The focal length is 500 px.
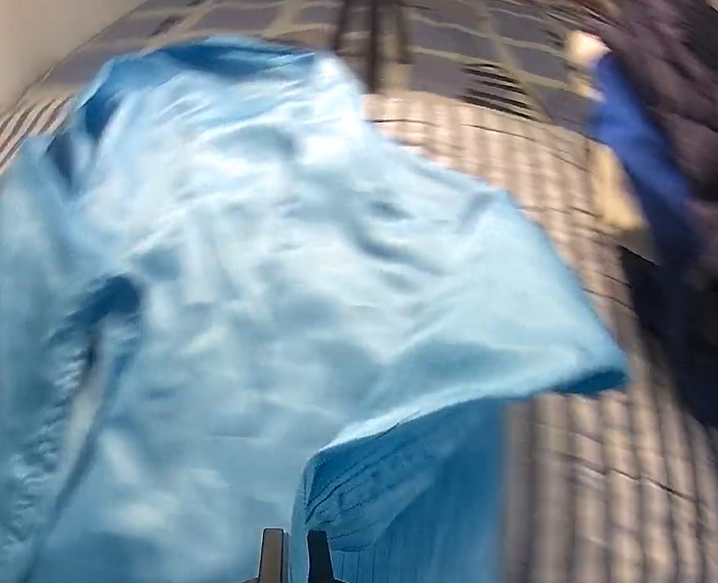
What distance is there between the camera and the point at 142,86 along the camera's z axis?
0.342 metres

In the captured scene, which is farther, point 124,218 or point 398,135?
point 398,135

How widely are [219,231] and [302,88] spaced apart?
16.5cm

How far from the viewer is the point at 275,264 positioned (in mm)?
257

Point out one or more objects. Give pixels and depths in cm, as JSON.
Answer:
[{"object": "striped bedding", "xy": [684, 578], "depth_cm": 17.7}]

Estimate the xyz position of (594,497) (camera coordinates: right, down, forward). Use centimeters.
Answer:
(11.5, 8.9, 20.0)

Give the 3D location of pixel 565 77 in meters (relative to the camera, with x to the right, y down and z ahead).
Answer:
(0.284, -0.302, 0.589)

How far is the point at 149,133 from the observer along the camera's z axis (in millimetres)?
312

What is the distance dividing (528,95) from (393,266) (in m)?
0.361

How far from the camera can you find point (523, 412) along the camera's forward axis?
22.5 centimetres

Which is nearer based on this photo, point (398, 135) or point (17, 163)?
point (17, 163)

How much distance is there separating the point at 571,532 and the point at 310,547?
0.488 feet

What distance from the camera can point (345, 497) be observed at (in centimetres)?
12.0

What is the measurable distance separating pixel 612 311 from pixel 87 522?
0.306 m

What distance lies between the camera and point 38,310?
0.681 feet

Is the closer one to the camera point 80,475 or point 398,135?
point 80,475

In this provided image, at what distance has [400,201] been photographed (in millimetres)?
299

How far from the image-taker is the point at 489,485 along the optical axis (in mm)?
191
